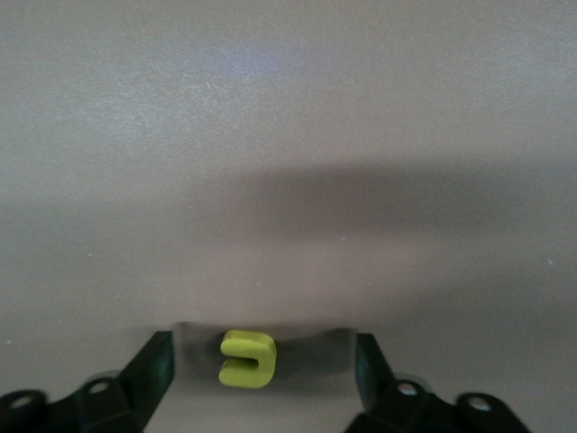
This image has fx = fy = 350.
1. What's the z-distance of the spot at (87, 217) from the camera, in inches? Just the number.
5.9
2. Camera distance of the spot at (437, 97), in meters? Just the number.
0.135
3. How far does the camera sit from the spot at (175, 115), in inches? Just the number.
5.5
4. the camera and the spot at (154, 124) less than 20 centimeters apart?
yes
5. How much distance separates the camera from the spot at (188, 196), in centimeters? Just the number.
14.6
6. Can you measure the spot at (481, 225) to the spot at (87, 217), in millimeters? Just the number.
167
